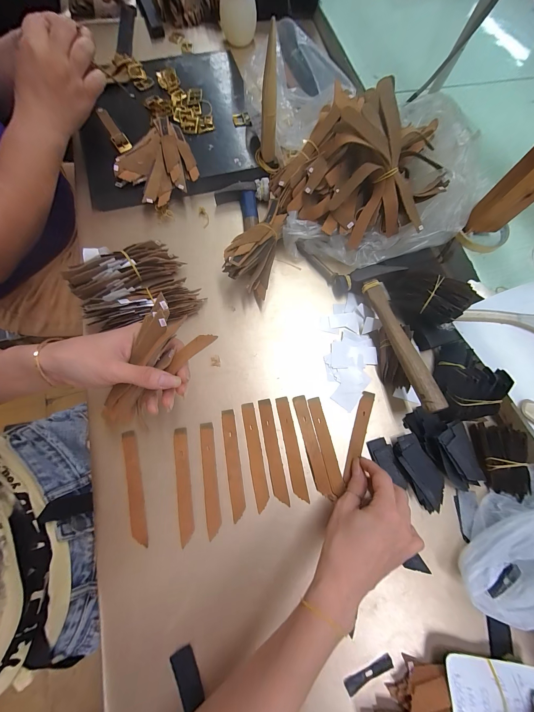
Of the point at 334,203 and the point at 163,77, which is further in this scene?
the point at 163,77

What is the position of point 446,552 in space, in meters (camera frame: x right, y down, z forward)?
(0.209, 0.229, 0.300)

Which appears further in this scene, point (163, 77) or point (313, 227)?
point (163, 77)

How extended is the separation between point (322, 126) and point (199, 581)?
606 mm

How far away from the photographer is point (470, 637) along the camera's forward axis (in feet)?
0.903

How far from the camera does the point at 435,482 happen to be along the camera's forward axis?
0.299 metres

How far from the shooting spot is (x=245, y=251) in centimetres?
33.6

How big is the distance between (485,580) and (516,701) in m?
0.094

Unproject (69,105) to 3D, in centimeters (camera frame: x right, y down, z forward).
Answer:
(-24.7, -31.4, 32.3)

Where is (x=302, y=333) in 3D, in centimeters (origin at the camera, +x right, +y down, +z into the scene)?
(5.1, -3.2, 37.1)

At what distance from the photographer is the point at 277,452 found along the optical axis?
0.323 metres

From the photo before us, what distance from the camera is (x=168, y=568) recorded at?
28.6 cm

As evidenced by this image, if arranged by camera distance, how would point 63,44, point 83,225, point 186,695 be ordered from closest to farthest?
point 186,695 < point 63,44 < point 83,225

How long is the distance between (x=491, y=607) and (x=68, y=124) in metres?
0.737

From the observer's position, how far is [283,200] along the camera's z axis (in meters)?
0.378

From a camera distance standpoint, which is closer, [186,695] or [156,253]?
[186,695]

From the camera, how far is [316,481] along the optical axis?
0.313 m

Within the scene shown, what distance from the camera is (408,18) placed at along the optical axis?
619 mm

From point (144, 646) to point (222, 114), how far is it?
2.446 ft

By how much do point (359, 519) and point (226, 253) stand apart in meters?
0.341

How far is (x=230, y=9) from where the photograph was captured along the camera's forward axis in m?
0.500

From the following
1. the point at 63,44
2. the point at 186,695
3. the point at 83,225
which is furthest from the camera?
the point at 83,225

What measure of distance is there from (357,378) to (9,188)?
0.513m
